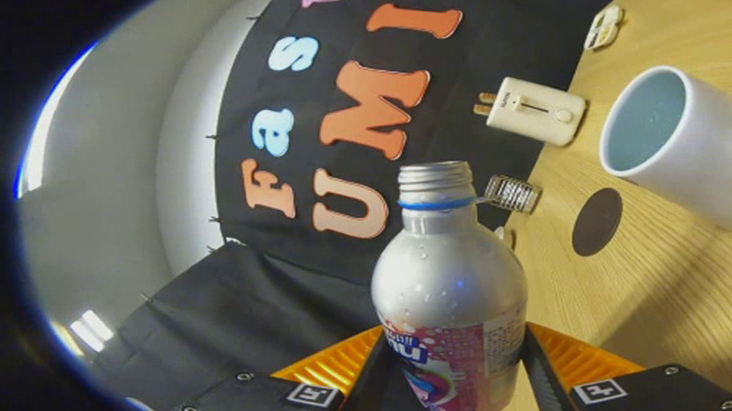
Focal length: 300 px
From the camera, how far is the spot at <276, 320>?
Approximately 139.5 cm.
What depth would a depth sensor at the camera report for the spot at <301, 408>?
Around 6.9 cm.
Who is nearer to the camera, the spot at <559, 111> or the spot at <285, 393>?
The spot at <285, 393>, it seems.
